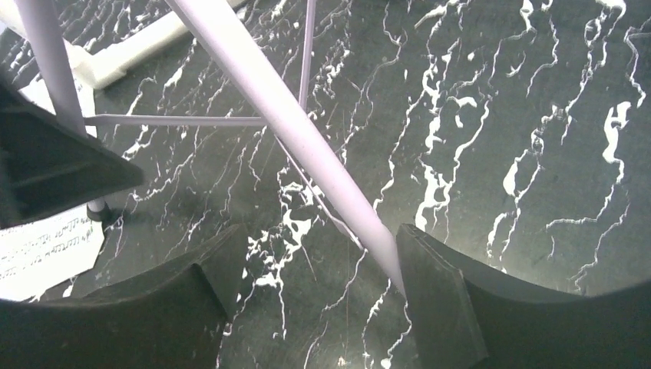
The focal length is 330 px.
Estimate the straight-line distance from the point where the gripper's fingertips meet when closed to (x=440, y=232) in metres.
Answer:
0.145

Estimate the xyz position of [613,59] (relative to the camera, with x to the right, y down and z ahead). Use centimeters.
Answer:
(23.3, -10.4, 26.7)

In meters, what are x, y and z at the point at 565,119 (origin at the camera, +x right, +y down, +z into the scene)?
(0.190, -0.054, 0.261)

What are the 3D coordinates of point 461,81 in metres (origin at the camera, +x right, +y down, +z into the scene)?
(0.121, -0.094, 0.295)

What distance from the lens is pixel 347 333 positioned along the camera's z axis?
25.0 cm

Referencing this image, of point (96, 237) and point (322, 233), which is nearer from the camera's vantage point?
point (322, 233)

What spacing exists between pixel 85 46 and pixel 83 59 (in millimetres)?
113

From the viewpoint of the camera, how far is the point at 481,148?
27.1 centimetres

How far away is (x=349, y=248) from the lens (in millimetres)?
271

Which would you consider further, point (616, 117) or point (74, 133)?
point (616, 117)

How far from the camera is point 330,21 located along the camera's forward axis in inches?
14.09

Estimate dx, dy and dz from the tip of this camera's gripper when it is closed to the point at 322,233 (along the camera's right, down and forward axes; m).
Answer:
(0.004, 0.021, 0.132)

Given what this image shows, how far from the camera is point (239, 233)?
13.8 centimetres

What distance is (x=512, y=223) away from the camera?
0.246 m

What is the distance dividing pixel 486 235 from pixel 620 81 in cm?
16.4

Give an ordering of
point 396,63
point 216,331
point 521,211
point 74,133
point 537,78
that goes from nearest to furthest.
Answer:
point 216,331 → point 74,133 → point 521,211 → point 537,78 → point 396,63

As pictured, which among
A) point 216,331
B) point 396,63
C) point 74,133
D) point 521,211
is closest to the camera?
point 216,331

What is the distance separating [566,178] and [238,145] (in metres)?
0.284

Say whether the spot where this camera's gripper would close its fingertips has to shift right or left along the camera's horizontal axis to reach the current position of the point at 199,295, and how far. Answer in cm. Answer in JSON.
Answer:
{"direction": "left", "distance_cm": 2.8}

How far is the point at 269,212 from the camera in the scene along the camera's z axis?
0.985ft

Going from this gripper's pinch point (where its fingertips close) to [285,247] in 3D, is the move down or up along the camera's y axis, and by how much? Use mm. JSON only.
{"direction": "down", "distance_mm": 33}

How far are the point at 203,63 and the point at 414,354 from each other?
0.366 m

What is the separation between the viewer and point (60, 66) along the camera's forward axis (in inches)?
6.75

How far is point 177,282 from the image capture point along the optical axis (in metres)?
0.082

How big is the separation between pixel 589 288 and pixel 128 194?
412 millimetres

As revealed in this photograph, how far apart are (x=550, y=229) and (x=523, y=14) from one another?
0.199 m

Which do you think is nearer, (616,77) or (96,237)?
(616,77)
